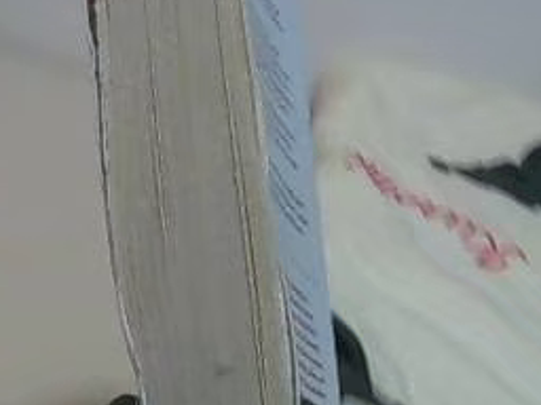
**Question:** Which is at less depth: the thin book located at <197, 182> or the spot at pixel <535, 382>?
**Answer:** thin book located at <197, 182>

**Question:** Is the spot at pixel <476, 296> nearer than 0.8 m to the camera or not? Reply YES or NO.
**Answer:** YES

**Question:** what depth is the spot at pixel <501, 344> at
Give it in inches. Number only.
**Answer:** 19.7

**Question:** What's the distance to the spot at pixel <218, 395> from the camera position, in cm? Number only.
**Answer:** 8.4

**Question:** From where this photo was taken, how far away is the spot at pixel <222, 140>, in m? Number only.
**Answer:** 0.098

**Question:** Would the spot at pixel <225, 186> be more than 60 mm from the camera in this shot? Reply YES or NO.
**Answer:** YES

